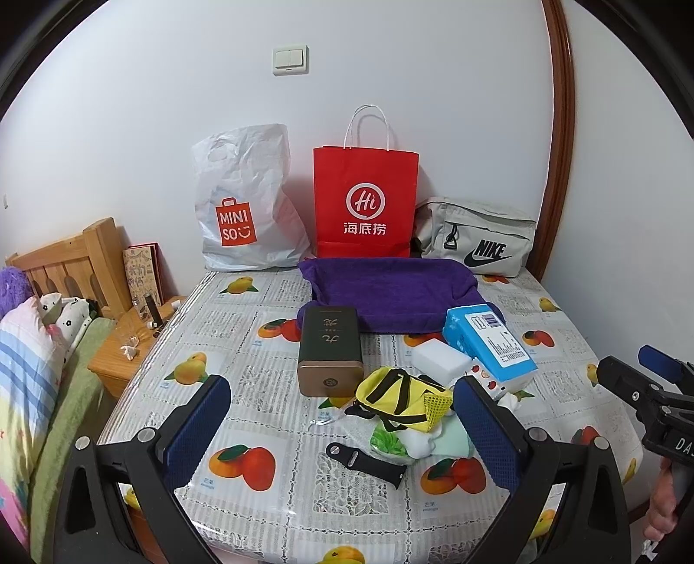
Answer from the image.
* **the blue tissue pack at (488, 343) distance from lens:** 34.3 cm.
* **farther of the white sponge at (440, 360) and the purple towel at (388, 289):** The purple towel.
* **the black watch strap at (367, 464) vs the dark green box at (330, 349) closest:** The black watch strap.
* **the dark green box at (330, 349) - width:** 7.8 cm.
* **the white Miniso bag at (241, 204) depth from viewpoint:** 47.7 cm.
